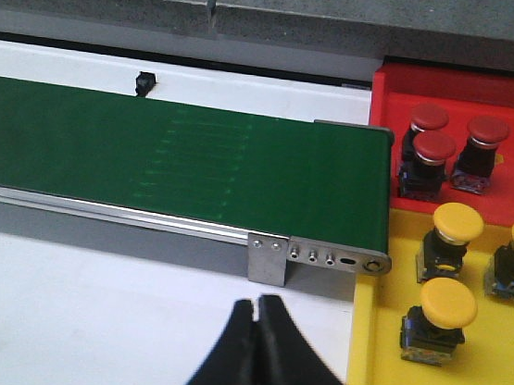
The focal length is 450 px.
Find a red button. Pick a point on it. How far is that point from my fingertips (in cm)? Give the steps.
Where the fingertips would meet: at (265, 333), depth ≈ 11.7 cm
Red button: at (488, 129), depth ≈ 43.3 cm
Forward = object depth - fingertip depth = 43.3 - 11.7 = 31.6 cm
Right of the fingertips ≈ 21.8 cm
Down from the fingertips ≈ -10.7 cm
Straight-line distance = √(forward² + right² + down²) = √(31.6² + 21.8² + (-10.7)²) = 39.9 cm
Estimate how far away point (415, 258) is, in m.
0.429
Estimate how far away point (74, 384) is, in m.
0.355
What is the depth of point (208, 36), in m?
0.610
